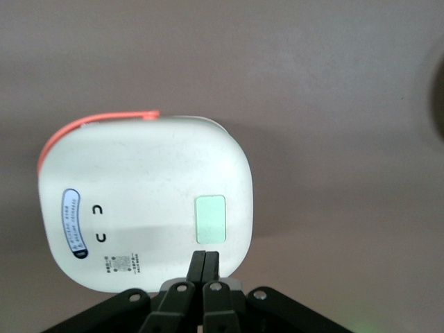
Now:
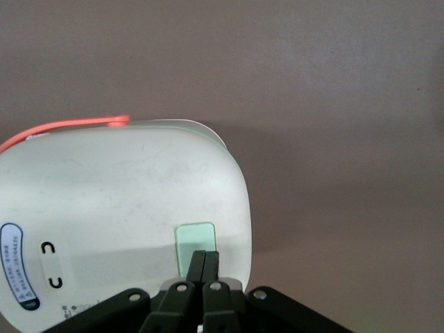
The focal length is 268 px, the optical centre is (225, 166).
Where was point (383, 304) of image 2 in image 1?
[367, 289]
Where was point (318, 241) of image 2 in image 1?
[311, 229]
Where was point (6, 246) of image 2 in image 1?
[66, 207]
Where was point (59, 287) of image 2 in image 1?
[103, 241]
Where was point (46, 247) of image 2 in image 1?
[96, 209]
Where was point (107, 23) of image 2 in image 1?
[136, 33]
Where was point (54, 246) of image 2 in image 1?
[102, 209]
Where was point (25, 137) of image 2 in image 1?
[79, 125]
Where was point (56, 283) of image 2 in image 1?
[101, 238]
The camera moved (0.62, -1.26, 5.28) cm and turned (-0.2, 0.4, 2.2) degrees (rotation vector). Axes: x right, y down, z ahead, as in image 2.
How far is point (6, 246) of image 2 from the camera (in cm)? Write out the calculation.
Match in image 1: (66, 207)
Lens distortion: small
Without the rotation = (66, 207) rotated by (0.2, -0.4, -2.2) degrees = (65, 212)
Disparity in x = 65 - 6 = 59 px
Pixels from centre = 65 - 225 = -160 px
Depth = (focal length * move right - pixels from centre * move ahead) / disparity = (268 * 0.62 - (-160) * 5.28) / 59 = (166.16 - (-844.8)) / 59 = 1010.96 / 59 = 17.1 cm
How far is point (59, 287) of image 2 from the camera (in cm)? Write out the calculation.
Match in image 1: (103, 241)
Lens distortion: small
Without the rotation = (103, 241) rotated by (0.2, -0.4, -2.2) degrees = (104, 245)
Disparity in x = 104 - 59 = 45 px
Pixels from centre = 104 - 225 = -121 px
Depth = (focal length * move right - pixels from centre * move ahead) / disparity = (268 * 0.62 - (-121) * 5.28) / 45 = (166.16 - (-638.88)) / 45 = 805.04 / 45 = 17.9 cm
